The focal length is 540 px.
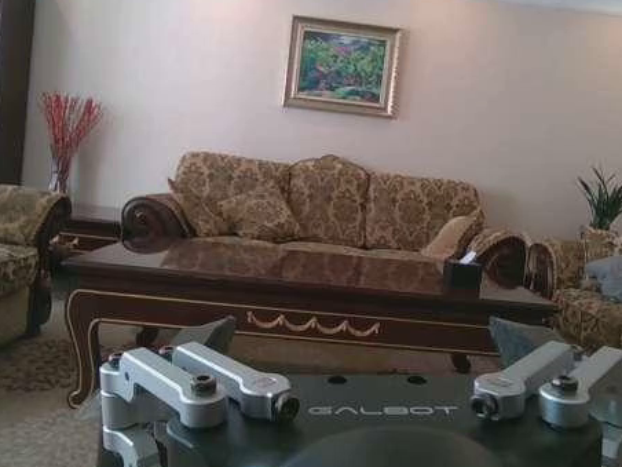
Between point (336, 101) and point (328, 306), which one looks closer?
point (328, 306)

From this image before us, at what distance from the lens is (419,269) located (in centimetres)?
239.3

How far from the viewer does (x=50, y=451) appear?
1602 millimetres

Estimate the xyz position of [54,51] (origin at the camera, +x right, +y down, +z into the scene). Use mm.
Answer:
(-1794, -1274, 3775)

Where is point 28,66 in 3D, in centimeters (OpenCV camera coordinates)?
(-194.7, -115.1, 373.1)

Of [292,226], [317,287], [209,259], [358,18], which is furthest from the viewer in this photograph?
[358,18]

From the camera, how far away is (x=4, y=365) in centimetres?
218.6

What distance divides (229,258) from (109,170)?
2.10m

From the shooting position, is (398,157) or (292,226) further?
(398,157)

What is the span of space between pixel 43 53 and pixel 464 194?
10.092 feet

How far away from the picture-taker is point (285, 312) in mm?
1855

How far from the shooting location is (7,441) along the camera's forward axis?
5.361 feet

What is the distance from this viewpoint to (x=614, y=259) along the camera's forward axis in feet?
7.75

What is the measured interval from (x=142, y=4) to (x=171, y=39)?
0.31m

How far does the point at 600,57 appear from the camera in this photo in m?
3.78

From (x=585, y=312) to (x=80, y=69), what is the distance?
3.51 metres

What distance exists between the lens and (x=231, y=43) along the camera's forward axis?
3.77 meters

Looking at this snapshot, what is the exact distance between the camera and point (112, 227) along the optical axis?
3062mm

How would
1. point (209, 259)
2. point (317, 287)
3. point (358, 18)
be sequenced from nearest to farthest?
point (317, 287) → point (209, 259) → point (358, 18)

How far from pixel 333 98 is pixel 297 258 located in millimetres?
1808

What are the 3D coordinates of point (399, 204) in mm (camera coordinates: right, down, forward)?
(591, -193, 3557)

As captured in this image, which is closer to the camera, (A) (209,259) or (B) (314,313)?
(B) (314,313)

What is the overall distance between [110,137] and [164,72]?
59.6 centimetres
